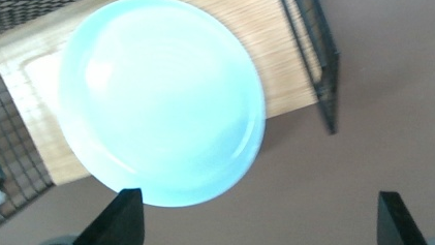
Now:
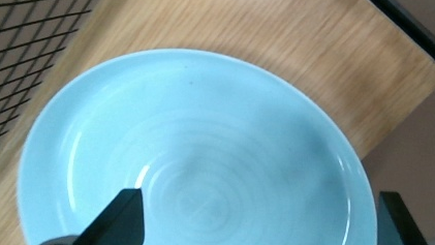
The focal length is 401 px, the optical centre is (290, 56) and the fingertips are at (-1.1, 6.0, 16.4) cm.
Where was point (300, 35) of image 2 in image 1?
[267, 37]
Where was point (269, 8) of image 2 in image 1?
[258, 15]
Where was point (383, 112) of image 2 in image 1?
[290, 99]
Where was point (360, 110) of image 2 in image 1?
[279, 91]
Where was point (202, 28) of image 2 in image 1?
[218, 5]
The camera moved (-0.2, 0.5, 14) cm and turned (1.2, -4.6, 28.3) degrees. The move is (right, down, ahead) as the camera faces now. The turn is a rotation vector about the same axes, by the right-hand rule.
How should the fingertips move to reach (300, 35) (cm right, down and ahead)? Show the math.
Same point in image 1: (267, 37)
Lens distortion: small
Corrected for the turn = (267, 37) rotated by (-1.2, 4.6, -28.3) degrees = (294, 50)
Shift in y = 50 - 35 = 15 px
Pixels from centre = 50 - 56 = -6 px
Depth = (focal length · move down - pixels from centre · move ahead) / shift = (401 · 0.5 - (-6) · 14) / 15 = (200.5 - (-84)) / 15 = 284.5 / 15 = 19.0 cm
Right of the camera = (x - centre x) · depth / focal length = (300 - 290) · 19.0 / 401 = 0.5 cm
Down from the camera = (y - centre y) · depth / focal length = (35 - 56) · 19.0 / 401 = -1.0 cm
Offset = (right, down, depth) - fingertips = (0.5, -1.0, 19.0) - (-1.1, 6.0, 16.4) = (1.6, -7.0, 2.6) cm
Would the fingertips close on that exact spot? no
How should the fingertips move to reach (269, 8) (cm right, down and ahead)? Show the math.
Same point in image 1: (258, 15)
Lens distortion: small
Corrected for the turn = (258, 15) rotated by (-1.2, 4.6, -28.3) degrees = (276, 35)
Shift in y = 35 - 8 = 27 px
Pixels from centre = 35 - 56 = -21 px
Depth = (focal length · move down - pixels from centre · move ahead) / shift = (401 · 0.5 - (-21) · 14) / 27 = (200.5 - (-294)) / 27 = 494.5 / 27 = 18.3 cm
Right of the camera = (x - centre x) · depth / focal length = (269 - 290) · 18.3 / 401 = -1.0 cm
Down from the camera = (y - centre y) · depth / focal length = (8 - 56) · 18.3 / 401 = -2.2 cm
Offset = (right, down, depth) - fingertips = (-1.0, -2.2, 18.3) - (-1.1, 6.0, 16.4) = (0.1, -8.2, 1.9) cm
Would the fingertips close on that exact spot? no
